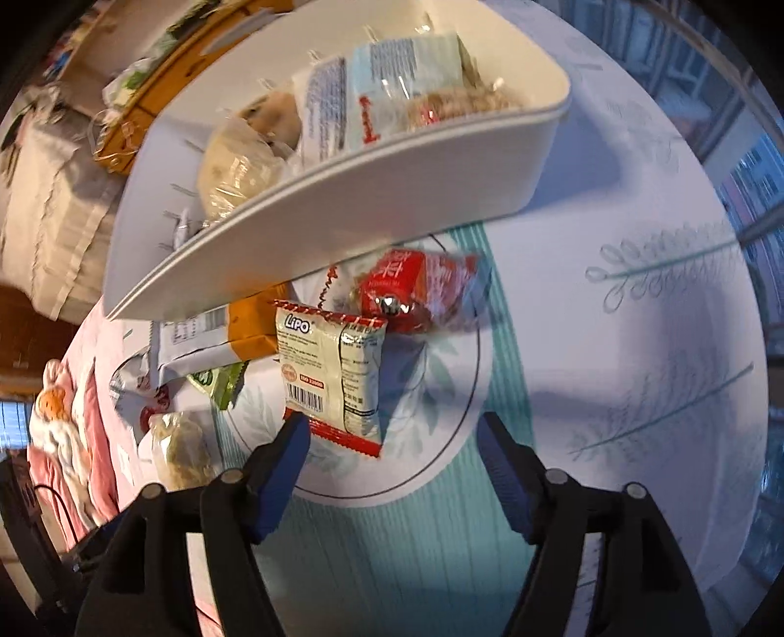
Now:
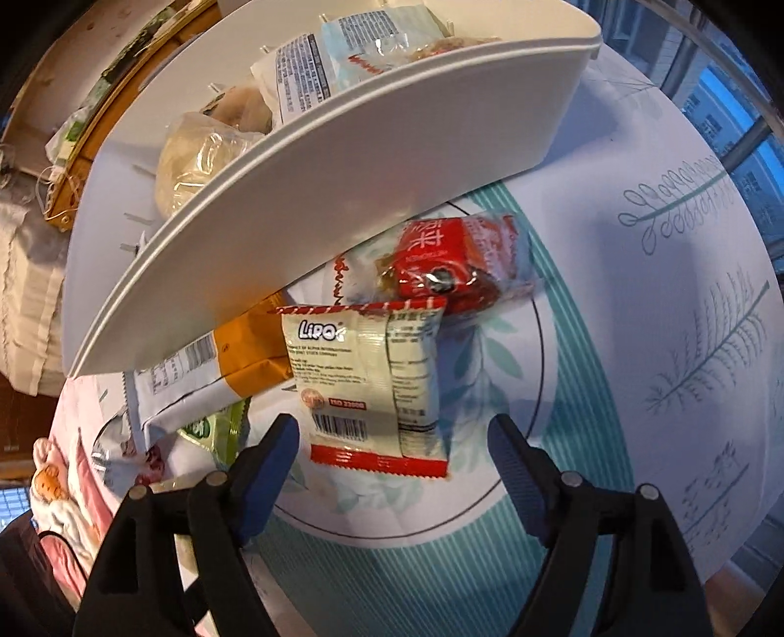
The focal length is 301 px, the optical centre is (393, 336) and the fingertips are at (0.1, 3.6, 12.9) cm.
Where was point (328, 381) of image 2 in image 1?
[300, 361]
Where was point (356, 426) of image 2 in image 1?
[316, 400]
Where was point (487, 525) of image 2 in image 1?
[403, 506]
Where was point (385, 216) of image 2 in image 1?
[373, 241]
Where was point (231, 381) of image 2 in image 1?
[234, 346]
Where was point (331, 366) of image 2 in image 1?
[303, 351]
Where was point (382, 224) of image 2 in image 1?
[371, 246]
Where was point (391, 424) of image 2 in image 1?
[339, 404]
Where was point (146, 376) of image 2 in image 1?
[170, 328]
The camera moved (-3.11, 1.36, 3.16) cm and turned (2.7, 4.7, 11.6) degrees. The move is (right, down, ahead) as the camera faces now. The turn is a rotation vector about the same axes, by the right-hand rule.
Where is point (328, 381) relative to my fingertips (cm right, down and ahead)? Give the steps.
Match in image 1: (300, 361)
Lens distortion: small
Corrected for the turn = (300, 361) rotated by (-2.7, -4.7, -11.6) degrees = (280, 398)
Parallax in x = 280 - 328 = -48 px
Pixels from centre = 280 - 393 = -113 px
Depth = (focal length × move right - pixels from centre × move ahead) / parallax = (301 × (-3.11) - (-113) × 3.16) / (-48) = (-936.11 - (-357.08)) / (-48) = -579.03 / (-48) = 12.1 cm
Right of the camera = (x - centre x) × depth / focal length = (328 - 393) × 12.1 / 301 = -2.6 cm
Down from the camera = (y - centre y) × depth / focal length = (381 - 336) × 12.1 / 301 = 1.8 cm
Offset = (right, down, depth) - fingertips = (-2.6, 1.8, 12.1) - (0.1, 3.6, 12.9) = (-2.7, -1.8, -0.8) cm
Is that point where the fingertips would close? no
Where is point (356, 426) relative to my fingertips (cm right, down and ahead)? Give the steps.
Match in image 1: (316, 400)
Lens distortion: small
Corrected for the turn = (316, 400) rotated by (-2.7, -4.7, -11.6) degrees = (305, 434)
Parallax in x = 305 - 356 = -51 px
Pixels from centre = 305 - 393 = -88 px
Depth = (focal length × move right - pixels from centre × move ahead) / parallax = (301 × (-3.11) - (-88) × 3.16) / (-51) = (-936.11 - (-278.08)) / (-51) = -658.03 / (-51) = 12.9 cm
Right of the camera = (x - centre x) × depth / focal length = (356 - 393) × 12.9 / 301 = -1.6 cm
Down from the camera = (y - centre y) × depth / focal length = (426 - 336) × 12.9 / 301 = 3.9 cm
Offset = (right, down, depth) - fingertips = (-1.6, 3.9, 12.9) - (0.1, 3.6, 12.9) = (-1.7, 0.3, 0.0) cm
Is that point where the fingertips would close? yes
